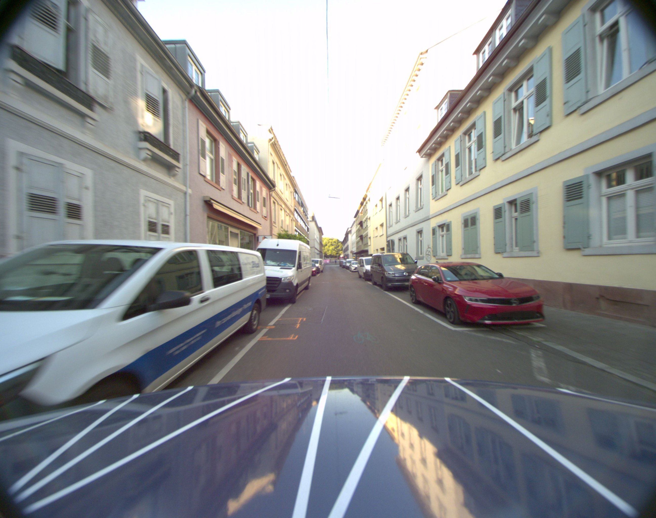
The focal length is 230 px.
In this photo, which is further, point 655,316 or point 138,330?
point 655,316

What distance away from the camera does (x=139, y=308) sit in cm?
210

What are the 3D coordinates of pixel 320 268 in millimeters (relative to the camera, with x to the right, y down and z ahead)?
(-1167, 939, 29276)

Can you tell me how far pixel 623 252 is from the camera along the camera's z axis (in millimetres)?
5029

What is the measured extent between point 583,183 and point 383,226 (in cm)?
2339

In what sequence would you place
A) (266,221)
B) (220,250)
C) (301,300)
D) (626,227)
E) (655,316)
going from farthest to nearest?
1. (266,221)
2. (220,250)
3. (301,300)
4. (626,227)
5. (655,316)

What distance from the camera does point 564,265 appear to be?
611cm

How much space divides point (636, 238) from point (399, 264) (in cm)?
867

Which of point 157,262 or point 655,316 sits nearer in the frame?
point 157,262

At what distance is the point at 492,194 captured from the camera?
28.8 ft

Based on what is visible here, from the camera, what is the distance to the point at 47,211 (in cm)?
426

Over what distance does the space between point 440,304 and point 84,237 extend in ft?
27.6

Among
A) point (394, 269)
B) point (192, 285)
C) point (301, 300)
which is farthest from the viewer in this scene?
point (394, 269)

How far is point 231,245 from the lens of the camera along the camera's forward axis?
1408cm

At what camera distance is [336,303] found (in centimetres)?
917

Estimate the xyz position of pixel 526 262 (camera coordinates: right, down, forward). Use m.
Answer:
(6.26, 0.03, 7.30)

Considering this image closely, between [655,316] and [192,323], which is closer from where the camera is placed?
[192,323]

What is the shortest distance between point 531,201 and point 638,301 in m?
3.64

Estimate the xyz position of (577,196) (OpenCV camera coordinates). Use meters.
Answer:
(6.18, -1.63, 5.74)

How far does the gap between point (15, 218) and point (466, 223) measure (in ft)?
44.2

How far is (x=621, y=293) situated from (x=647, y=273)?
0.64 m

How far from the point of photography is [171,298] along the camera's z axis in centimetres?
265

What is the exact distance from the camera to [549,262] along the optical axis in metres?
6.55
